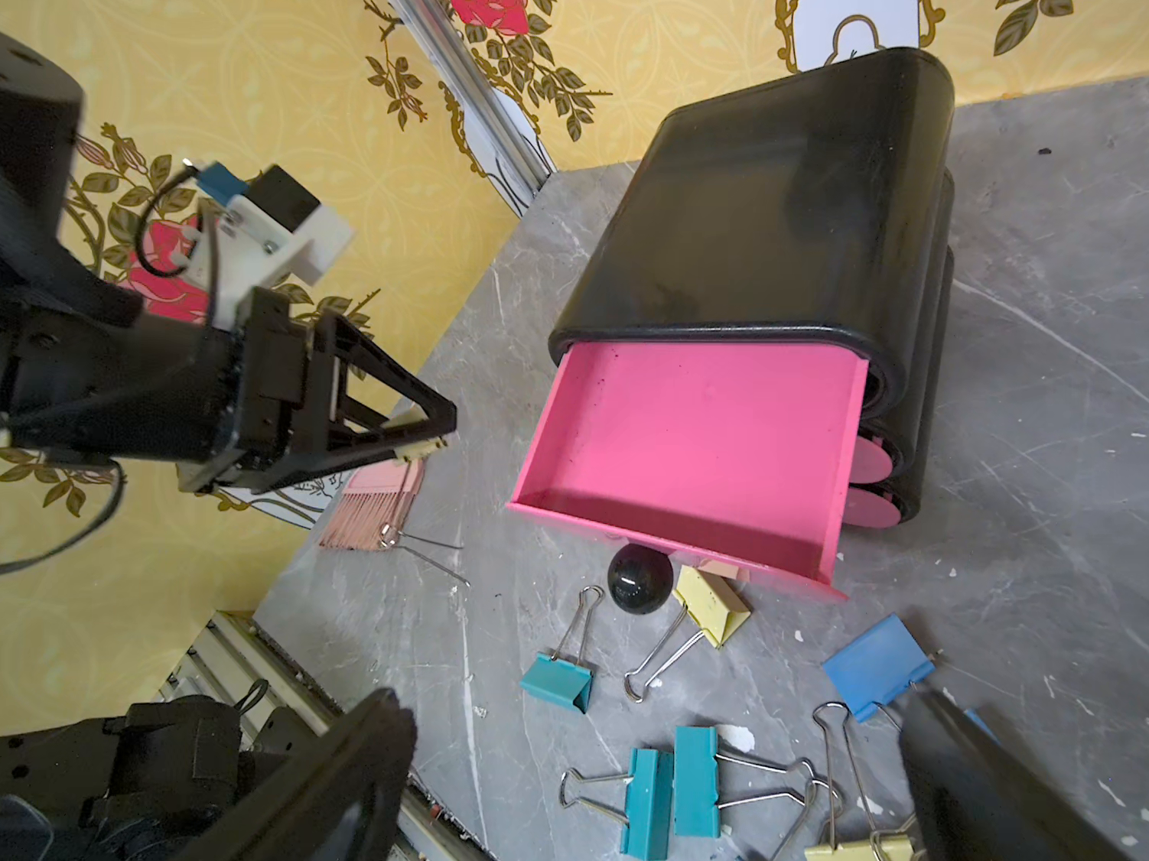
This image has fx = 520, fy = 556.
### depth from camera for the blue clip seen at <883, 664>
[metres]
0.285 m or so.

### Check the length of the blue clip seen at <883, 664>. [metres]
Roughly 0.050 m at its longest.

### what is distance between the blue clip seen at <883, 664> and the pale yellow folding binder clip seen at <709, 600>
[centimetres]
Straight line: 10.6 cm.

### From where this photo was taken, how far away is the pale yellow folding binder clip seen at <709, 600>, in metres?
Estimated at 0.342 m.

